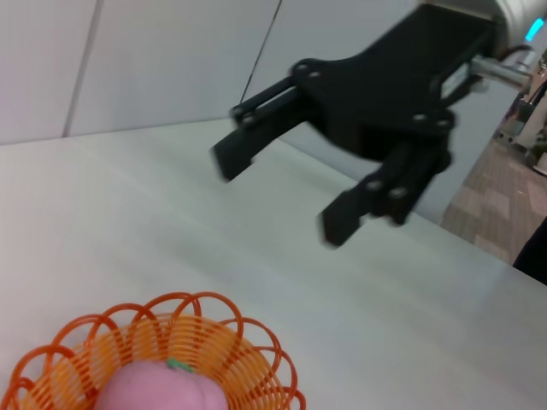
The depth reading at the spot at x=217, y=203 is 55 centimetres.
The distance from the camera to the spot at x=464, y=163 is 76 centimetres.
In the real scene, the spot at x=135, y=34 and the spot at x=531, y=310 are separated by 56 centimetres, point to point.
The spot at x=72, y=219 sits 42 centimetres from the camera.
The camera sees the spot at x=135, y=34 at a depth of 55 centimetres.
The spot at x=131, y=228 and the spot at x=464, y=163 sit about 52 centimetres from each other.
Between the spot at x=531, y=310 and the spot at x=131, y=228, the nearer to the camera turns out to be the spot at x=131, y=228.
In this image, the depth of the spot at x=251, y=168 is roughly 68 centimetres.
